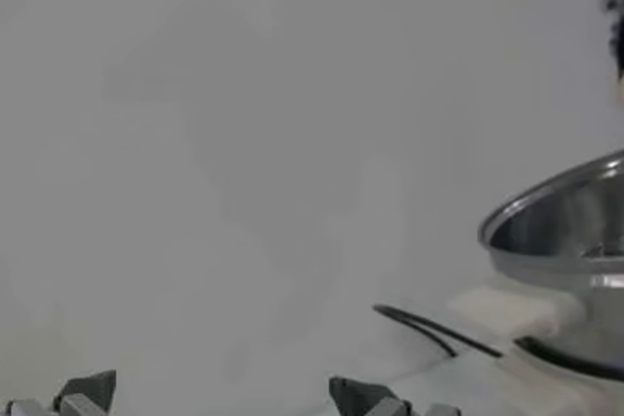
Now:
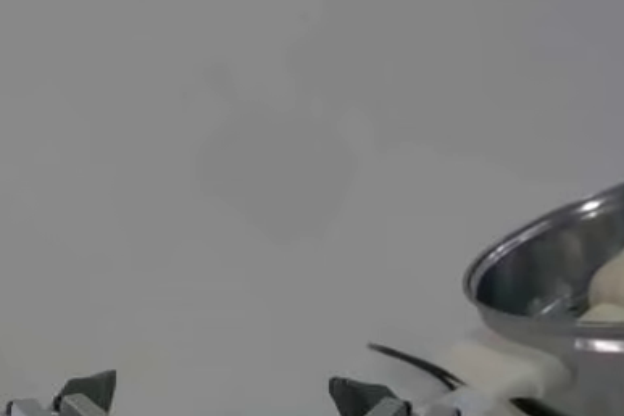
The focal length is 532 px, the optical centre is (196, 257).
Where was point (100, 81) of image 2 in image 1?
[115, 34]
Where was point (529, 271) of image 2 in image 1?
[543, 227]
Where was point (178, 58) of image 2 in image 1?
[194, 13]
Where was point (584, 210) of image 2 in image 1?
[602, 168]
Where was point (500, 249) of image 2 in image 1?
[515, 204]
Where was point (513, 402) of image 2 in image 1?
[524, 347]
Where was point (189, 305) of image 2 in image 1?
[198, 263]
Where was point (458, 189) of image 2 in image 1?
[471, 155]
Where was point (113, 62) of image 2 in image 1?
[129, 14]
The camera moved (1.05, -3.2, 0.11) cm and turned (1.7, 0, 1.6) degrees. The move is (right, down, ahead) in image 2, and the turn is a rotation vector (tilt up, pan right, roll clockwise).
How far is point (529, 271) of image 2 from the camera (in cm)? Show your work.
Match in image 1: (543, 227)
Lens distortion: small
With the camera's turn undone = (543, 227) rotated by (-1.7, 0, -1.6) degrees = (542, 233)
Parallax in y = 233 - 271 = -38 px
Pixels from centre = 233 - 257 = -24 px
Depth = (focal length · move down - pixels from centre · move ahead) / parallax = (532 · (-3.2) - (-24) · 0.11) / (-38) = (-1702.4 - (-2.64)) / (-38) = -1699.76 / (-38) = 44.7 cm
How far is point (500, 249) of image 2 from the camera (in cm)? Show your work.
Match in image 1: (515, 204)
Lens distortion: small
With the camera's turn undone = (515, 204) rotated by (-1.7, 0, -1.6) degrees = (513, 211)
Parallax in y = 211 - 249 = -38 px
Pixels from centre = 211 - 257 = -46 px
Depth = (focal length · move down - pixels from centre · move ahead) / parallax = (532 · (-3.2) - (-46) · 0.11) / (-38) = (-1702.4 - (-5.06)) / (-38) = -1697.34 / (-38) = 44.7 cm
